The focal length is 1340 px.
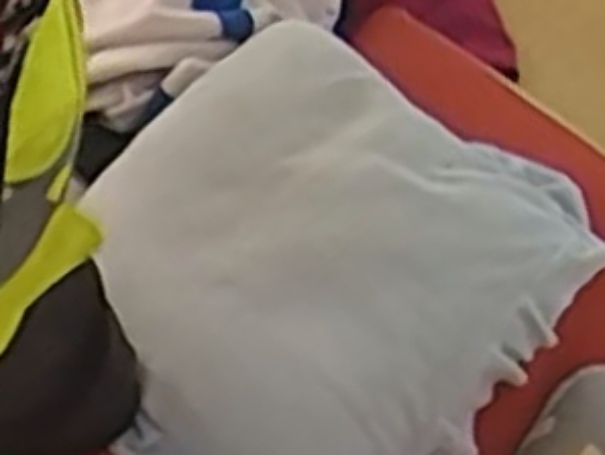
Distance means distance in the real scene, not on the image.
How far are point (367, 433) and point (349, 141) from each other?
0.788ft

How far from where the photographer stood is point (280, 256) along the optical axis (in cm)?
106.6

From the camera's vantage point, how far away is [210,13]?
1155 millimetres

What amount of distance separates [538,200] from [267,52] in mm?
263

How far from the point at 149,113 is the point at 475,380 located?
0.35 metres

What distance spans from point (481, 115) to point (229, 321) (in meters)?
0.35

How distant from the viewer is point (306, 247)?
1072mm

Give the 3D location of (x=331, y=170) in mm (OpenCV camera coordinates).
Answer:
(23, -46, 1096)

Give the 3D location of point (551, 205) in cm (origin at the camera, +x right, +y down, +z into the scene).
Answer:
(21.2, -1.9, 114.3)

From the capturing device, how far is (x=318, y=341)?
3.428ft

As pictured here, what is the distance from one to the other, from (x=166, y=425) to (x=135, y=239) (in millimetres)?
148

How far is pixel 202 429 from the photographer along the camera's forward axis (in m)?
1.03

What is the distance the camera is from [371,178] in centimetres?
109.6

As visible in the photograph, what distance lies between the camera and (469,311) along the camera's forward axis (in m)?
1.07

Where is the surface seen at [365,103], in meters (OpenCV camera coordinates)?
(0.052, -0.103, 1.115)

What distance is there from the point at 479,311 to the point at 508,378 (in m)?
0.07

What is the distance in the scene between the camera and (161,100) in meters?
1.14

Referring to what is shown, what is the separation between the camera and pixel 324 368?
3.419 feet
